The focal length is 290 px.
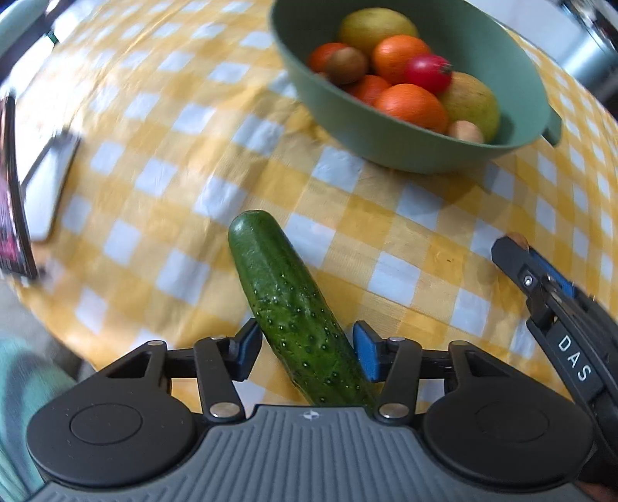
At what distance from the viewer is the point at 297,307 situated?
0.414 ft

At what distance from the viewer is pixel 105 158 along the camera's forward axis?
7.39 inches

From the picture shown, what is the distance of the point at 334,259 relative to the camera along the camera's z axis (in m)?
0.18

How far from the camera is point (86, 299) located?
6.56 inches

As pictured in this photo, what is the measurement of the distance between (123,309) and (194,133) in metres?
0.14

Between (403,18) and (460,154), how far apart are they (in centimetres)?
13.8

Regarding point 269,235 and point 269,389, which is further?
point 269,389

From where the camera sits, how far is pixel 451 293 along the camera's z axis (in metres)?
0.18

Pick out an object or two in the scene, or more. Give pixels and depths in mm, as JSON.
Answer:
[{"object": "cucumber", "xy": [286, 305], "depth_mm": 127}, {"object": "brown kiwi", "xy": [346, 66], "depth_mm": 148}, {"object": "red tomato-like fruit", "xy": [428, 73], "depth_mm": 130}]

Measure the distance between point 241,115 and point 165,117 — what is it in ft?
0.22

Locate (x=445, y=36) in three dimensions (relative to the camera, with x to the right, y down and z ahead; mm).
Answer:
(123, -201, 181)

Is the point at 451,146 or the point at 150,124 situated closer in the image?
the point at 451,146

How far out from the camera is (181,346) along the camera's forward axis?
6.36 inches

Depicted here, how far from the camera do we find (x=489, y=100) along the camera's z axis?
143 millimetres

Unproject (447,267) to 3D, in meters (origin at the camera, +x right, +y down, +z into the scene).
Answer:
(0.094, 0.006, 0.182)

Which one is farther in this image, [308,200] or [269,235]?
[308,200]

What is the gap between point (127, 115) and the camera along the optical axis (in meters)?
0.20

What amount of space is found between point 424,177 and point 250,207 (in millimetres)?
125
